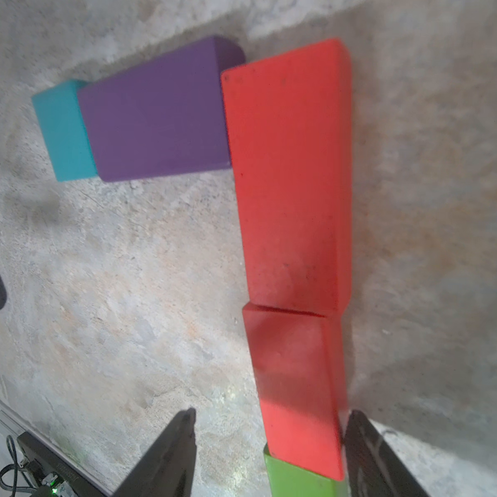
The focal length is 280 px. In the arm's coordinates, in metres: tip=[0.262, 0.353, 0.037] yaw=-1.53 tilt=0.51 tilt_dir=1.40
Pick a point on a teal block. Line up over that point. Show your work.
Teal block: pixel (57, 109)
Spot straight below the gripper: (277, 409)
Gap right in the image ≈ -0.093 m
Gap up in the image ≈ 0.093 m
Image right, in the arm's axes = (cos(yaw), sin(yaw)) = (cos(-1.53), sin(-1.53)) = (0.041, -0.999)
Image up, in the arm's axes = (-sin(yaw), cos(yaw)) = (0.999, 0.041)
Move = gap right * image right + gap up * image up = -0.093 * (0.041, -0.999) + 0.093 * (0.999, 0.041) = (0.089, 0.097) m
Target = tip + move = (0.262, 0.353) + (0.089, 0.097) = (0.351, 0.450) m
Distance to move = sqrt(0.089^2 + 0.097^2) = 0.132 m
Lined up before the move (within 0.02 m)? 0.132 >= 0.02, so no
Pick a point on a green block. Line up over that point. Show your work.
Green block: pixel (292, 482)
Spot straight below the gripper: (277, 409)
Gap right in the image ≈ 0.007 m
Gap up in the image ≈ -0.033 m
Image right, in the arm's axes = (cos(yaw), sin(yaw)) = (cos(-1.53), sin(-1.53)) = (0.041, -0.999)
Image up, in the arm's axes = (-sin(yaw), cos(yaw)) = (0.999, 0.041)
Move = gap right * image right + gap up * image up = 0.007 * (0.041, -0.999) + (-0.033) * (0.999, 0.041) = (-0.033, -0.008) m
Target = tip + move = (0.262, 0.353) + (-0.033, -0.008) = (0.229, 0.345) m
Distance to move = sqrt((-0.033)^2 + (-0.008)^2) = 0.034 m
Lined up before the move (within 0.02 m)? 0.034 >= 0.02, so no
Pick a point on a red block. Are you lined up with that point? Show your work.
Red block: pixel (295, 342)
Spot straight below the gripper: (277, 409)
Gap right in the image ≈ 0.006 m
Gap up in the image ≈ 0.029 m
Image right, in the arm's axes = (cos(yaw), sin(yaw)) = (cos(-1.53), sin(-1.53)) = (0.041, -0.999)
Image up, in the arm's axes = (-sin(yaw), cos(yaw)) = (0.999, 0.041)
Move = gap right * image right + gap up * image up = 0.006 * (0.041, -0.999) + 0.029 * (0.999, 0.041) = (0.029, -0.005) m
Target = tip + move = (0.262, 0.353) + (0.029, -0.005) = (0.291, 0.348) m
Distance to move = sqrt(0.029^2 + (-0.005)^2) = 0.029 m
Lined up (within 0.02 m)? 0.029 >= 0.02, so no
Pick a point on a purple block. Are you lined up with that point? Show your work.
Purple block: pixel (151, 111)
Spot straight below the gripper: (277, 409)
Gap right in the image ≈ -0.043 m
Gap up in the image ≈ 0.091 m
Image right, in the arm's axes = (cos(yaw), sin(yaw)) = (cos(-1.53), sin(-1.53)) = (0.041, -0.999)
Image up, in the arm's axes = (-sin(yaw), cos(yaw)) = (0.999, 0.041)
Move = gap right * image right + gap up * image up = -0.043 * (0.041, -0.999) + 0.091 * (0.999, 0.041) = (0.089, 0.047) m
Target = tip + move = (0.262, 0.353) + (0.089, 0.047) = (0.351, 0.400) m
Distance to move = sqrt(0.089^2 + 0.047^2) = 0.101 m
Lined up (within 0.02 m)? 0.101 >= 0.02, so no
